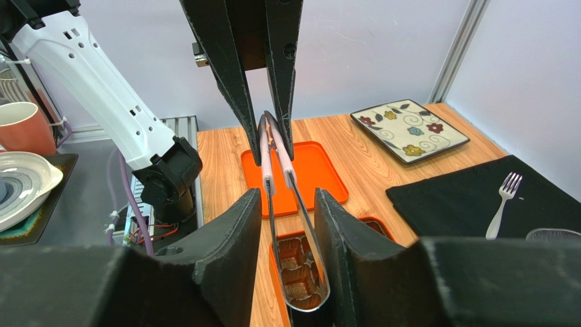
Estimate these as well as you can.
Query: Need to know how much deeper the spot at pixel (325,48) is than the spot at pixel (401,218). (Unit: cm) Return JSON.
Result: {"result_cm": 17.7}
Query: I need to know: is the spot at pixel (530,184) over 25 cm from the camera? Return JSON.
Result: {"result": true}
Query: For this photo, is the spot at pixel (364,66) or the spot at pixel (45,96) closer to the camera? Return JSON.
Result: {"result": "spot at pixel (45,96)"}
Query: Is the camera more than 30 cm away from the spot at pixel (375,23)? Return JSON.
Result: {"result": true}
